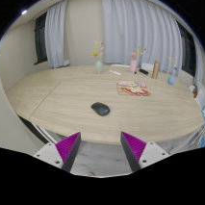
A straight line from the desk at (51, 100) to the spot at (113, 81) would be 51.9 cm long.
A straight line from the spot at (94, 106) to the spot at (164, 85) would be 74.0 cm long.
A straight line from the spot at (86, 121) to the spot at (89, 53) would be 135.6 cm long.
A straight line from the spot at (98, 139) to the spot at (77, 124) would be 12.4 cm long.
